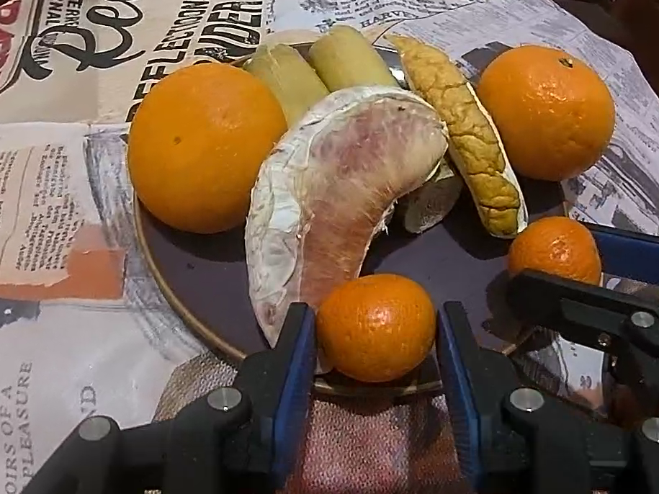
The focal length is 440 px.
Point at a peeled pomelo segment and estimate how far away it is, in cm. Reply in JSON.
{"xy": [364, 147], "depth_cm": 14.7}
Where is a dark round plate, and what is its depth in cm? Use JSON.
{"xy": [456, 261], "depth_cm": 18.8}
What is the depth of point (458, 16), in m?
0.333
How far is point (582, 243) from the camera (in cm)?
14.2
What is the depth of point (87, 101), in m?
0.202
